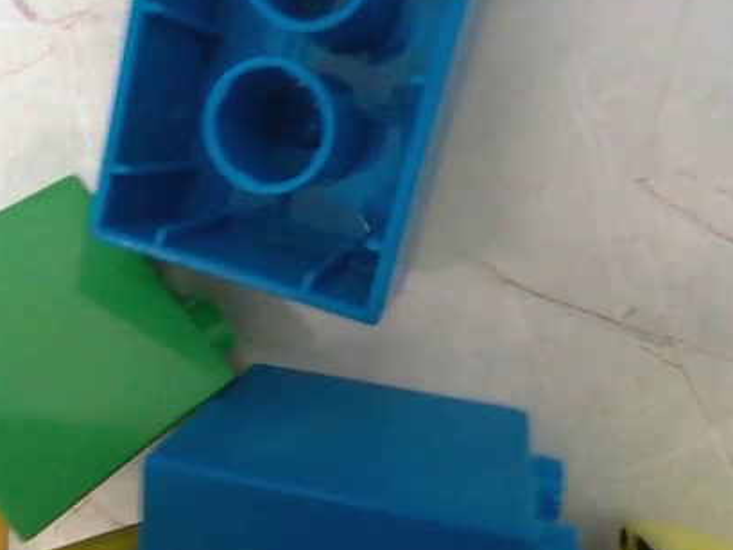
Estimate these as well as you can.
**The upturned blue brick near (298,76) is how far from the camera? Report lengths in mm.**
69 mm.

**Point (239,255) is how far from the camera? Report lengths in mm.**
76 mm.

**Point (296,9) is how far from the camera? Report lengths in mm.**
78 mm.

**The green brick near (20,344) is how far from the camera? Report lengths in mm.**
78 mm.

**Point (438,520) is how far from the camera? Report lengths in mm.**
63 mm.

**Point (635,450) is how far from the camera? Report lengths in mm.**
90 mm.

